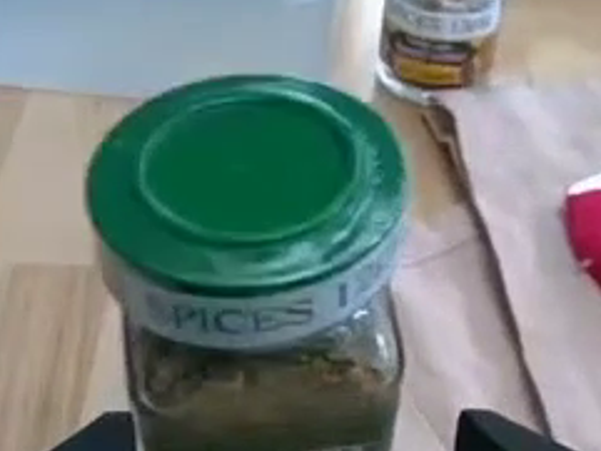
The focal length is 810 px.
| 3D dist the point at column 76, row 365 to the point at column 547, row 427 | 4.9 inches. |
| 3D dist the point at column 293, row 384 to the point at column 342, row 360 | 0.3 inches. |
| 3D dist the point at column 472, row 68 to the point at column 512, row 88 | 0.7 inches. |
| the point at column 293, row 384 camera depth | 4.6 inches. |
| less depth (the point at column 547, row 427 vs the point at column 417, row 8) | The point at column 547, row 427. |
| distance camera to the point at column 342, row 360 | 4.6 inches. |
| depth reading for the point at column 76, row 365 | 8.6 inches. |
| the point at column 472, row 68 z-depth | 11.6 inches. |
